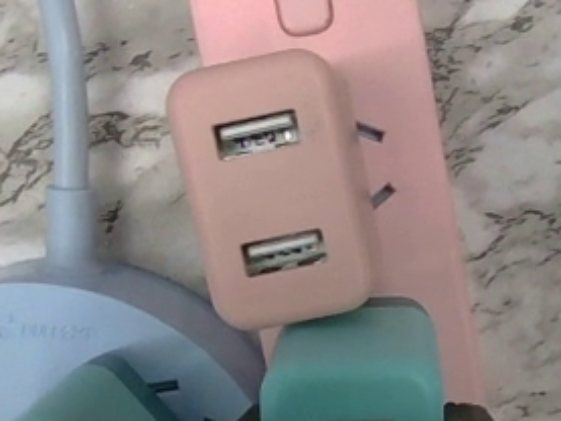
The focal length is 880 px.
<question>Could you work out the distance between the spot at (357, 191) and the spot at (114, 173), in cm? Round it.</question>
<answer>Roughly 9 centimetres</answer>
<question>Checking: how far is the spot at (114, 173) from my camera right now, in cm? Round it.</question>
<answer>Roughly 21 centimetres</answer>
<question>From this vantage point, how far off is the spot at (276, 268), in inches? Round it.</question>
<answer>Roughly 5 inches</answer>
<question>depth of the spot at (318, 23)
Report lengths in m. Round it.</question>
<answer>Roughly 0.17 metres</answer>
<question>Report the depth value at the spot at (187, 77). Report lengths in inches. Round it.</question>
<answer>Roughly 5 inches</answer>
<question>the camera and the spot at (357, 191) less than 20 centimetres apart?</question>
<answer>Yes</answer>
